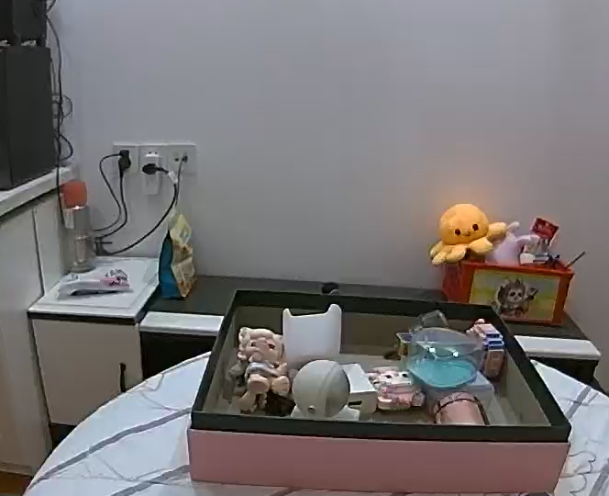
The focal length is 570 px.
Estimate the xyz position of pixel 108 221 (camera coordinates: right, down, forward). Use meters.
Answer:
(-0.589, -0.090, 1.645)

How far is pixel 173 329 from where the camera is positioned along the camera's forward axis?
134.4 cm

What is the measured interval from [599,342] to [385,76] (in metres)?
1.11

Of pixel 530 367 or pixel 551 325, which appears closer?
pixel 530 367

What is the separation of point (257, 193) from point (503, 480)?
1.32 m

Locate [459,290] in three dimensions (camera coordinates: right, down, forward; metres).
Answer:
(0.420, 0.107, 1.487)

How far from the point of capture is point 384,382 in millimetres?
480

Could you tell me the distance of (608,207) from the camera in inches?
62.61

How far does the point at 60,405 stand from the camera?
1.41 meters

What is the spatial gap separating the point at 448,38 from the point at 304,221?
0.68 metres

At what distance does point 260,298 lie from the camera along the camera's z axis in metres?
0.60

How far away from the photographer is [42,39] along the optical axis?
1.40m

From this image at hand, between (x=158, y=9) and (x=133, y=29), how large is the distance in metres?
0.09

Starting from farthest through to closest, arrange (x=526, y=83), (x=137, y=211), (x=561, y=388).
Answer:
(x=137, y=211), (x=526, y=83), (x=561, y=388)

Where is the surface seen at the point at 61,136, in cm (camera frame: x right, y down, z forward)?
(-72.4, -35.8, 158.7)

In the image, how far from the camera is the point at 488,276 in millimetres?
1445

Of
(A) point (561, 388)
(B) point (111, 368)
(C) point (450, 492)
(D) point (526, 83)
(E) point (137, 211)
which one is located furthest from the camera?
(E) point (137, 211)

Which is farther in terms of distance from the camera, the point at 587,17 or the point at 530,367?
the point at 587,17

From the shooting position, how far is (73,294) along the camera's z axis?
4.614 ft

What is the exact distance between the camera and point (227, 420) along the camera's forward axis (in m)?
0.37

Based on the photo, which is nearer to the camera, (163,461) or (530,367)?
(163,461)

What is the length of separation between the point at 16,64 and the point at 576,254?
1.70 m

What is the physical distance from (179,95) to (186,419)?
4.146ft
